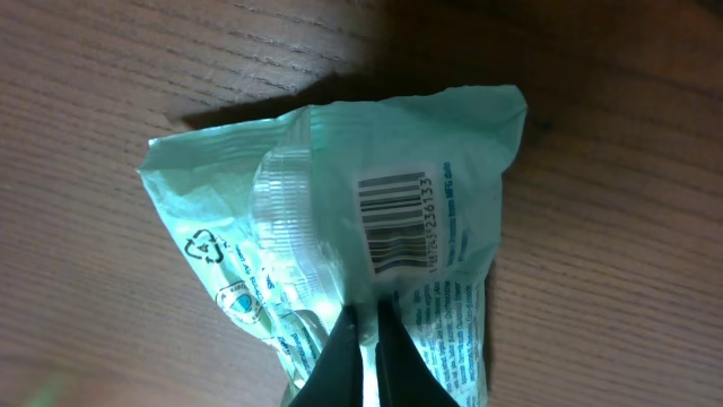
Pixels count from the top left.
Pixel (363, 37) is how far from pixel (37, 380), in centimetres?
~22.4 cm
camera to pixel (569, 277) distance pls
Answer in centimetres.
~10.6 cm
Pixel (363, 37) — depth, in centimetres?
~7.9 cm
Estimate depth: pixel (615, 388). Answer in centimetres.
~12.9 cm
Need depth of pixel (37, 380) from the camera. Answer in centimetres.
~17.9 cm
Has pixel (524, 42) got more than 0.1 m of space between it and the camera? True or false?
false
